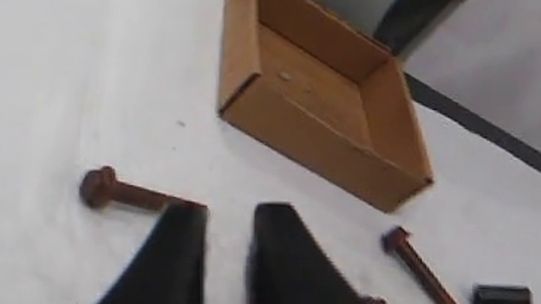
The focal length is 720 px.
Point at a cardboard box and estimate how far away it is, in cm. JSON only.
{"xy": [309, 85], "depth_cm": 56.2}
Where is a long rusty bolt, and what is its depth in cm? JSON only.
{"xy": [397, 245], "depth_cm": 46.2}
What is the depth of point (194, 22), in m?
0.524
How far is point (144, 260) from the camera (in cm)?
9.5
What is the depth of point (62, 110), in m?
0.369
